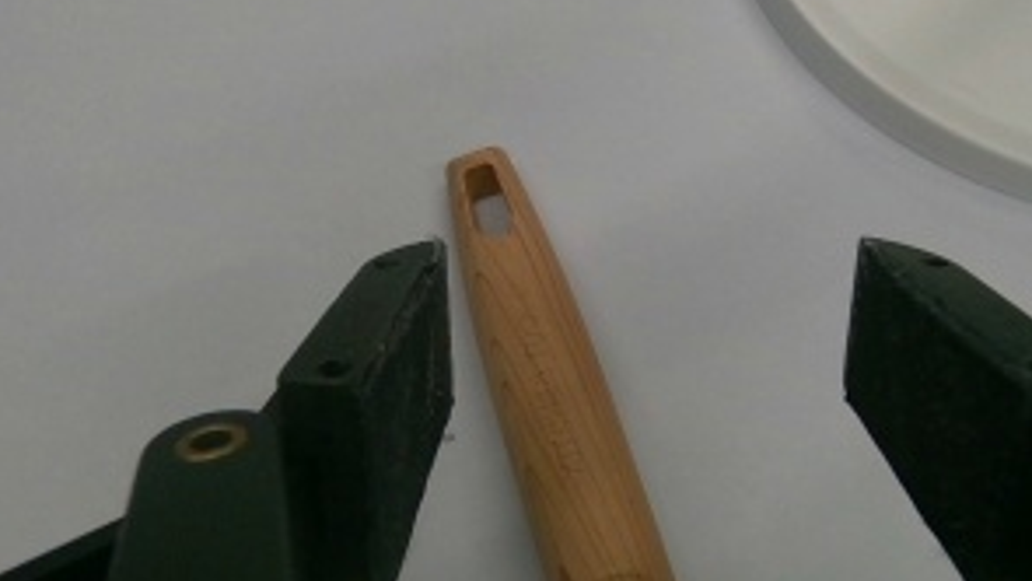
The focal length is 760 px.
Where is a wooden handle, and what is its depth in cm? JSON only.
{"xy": [603, 558], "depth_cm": 13.0}
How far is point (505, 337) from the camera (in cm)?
15.4
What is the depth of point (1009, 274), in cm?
18.7
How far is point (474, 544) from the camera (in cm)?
15.2
